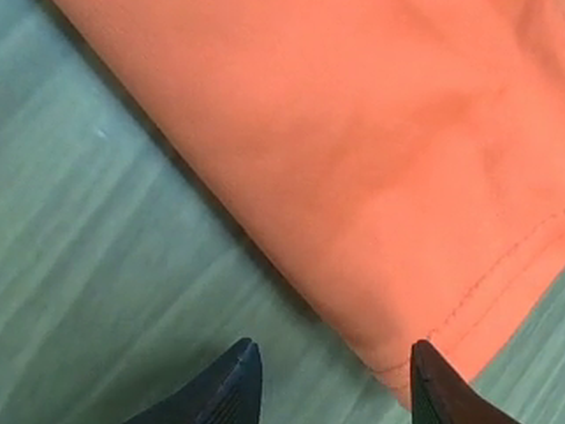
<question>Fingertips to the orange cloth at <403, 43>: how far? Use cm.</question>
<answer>6.9 cm.</answer>
